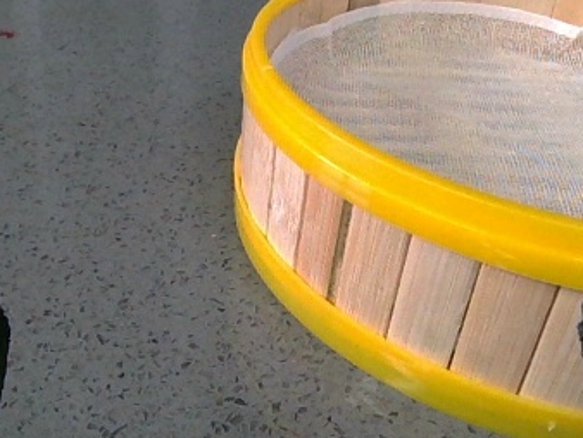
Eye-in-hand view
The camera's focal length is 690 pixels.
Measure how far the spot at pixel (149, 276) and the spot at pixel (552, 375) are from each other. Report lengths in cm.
about 12.5 centimetres
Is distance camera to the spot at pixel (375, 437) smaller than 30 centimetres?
yes
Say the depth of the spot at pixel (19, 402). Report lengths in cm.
about 18.4 centimetres
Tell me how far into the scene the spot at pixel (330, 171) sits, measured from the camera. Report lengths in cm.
about 18.5 centimetres
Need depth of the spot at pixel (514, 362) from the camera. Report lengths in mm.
about 178 millimetres
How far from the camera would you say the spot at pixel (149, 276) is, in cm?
about 23.1 centimetres
